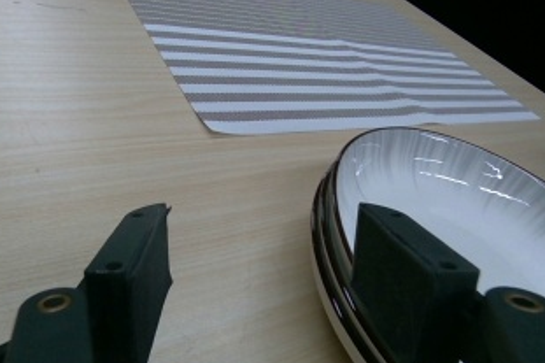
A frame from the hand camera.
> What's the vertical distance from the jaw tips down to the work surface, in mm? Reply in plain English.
The drop is 64 mm.
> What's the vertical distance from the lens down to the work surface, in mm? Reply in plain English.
The camera is at 146 mm.
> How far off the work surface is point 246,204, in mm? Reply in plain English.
It's 0 mm up.
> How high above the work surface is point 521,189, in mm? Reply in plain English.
Its height is 45 mm.
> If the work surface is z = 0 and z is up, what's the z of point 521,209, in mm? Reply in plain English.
It's 37 mm up.
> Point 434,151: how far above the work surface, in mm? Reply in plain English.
It's 43 mm up.
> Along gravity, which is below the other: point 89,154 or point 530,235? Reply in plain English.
Point 89,154 is lower.
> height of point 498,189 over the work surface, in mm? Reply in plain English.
It's 39 mm up.
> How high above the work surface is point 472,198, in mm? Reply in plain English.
It's 30 mm up.
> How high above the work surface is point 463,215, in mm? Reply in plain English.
It's 22 mm up.
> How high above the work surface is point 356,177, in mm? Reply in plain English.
Its height is 35 mm.
